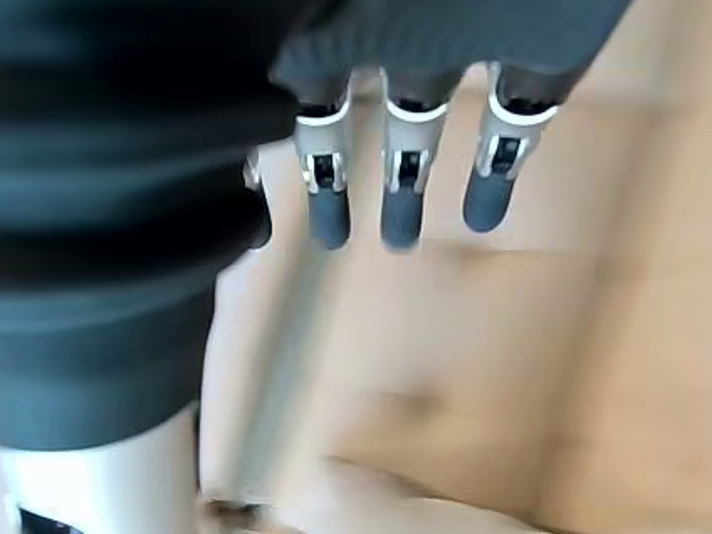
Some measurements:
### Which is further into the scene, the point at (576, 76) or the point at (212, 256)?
point at (576, 76)

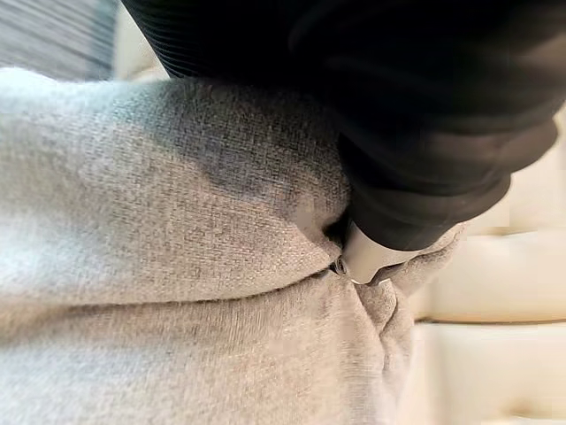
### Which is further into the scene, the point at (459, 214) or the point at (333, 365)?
point at (333, 365)

